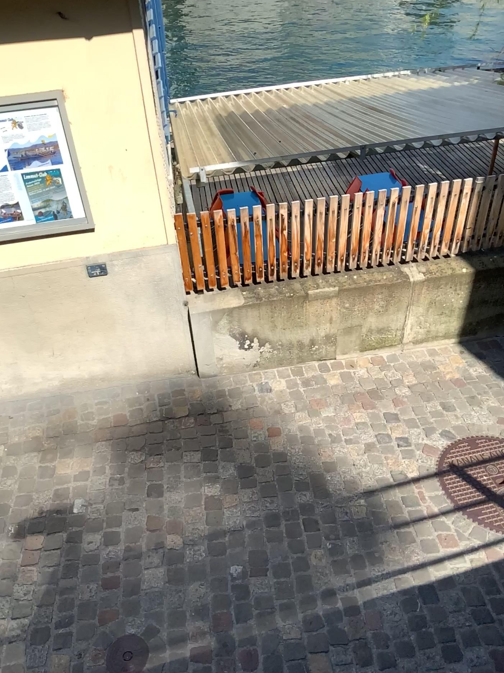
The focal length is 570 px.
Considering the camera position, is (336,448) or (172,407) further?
(172,407)

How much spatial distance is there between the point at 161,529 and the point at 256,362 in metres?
1.38

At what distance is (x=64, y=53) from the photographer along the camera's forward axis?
2.73m

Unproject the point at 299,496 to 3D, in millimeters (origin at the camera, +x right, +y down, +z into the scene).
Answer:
(270, 918, 3287)

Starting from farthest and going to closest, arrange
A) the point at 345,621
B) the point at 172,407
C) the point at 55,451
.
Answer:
1. the point at 172,407
2. the point at 55,451
3. the point at 345,621

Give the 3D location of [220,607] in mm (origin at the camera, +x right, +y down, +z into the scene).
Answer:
(-150, 1301, 2759)

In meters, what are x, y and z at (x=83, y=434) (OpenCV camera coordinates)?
(-1.07, 0.63, 3.66)

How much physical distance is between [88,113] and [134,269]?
3.05 ft

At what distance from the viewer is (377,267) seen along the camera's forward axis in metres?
3.88

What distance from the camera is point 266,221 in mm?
3511

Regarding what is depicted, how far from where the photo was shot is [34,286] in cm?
339

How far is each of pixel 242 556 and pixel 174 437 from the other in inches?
37.4

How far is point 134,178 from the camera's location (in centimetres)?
316

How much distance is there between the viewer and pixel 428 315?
4155 mm

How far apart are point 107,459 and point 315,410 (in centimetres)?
138

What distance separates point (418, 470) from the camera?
135 inches

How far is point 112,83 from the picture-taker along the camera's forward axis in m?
2.85

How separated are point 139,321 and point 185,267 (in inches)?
19.2

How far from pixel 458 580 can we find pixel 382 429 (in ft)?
3.53

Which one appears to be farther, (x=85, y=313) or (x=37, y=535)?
(x=85, y=313)

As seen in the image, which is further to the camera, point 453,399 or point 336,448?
point 453,399

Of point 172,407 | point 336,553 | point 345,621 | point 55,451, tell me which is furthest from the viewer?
point 172,407

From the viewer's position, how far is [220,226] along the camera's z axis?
345 centimetres
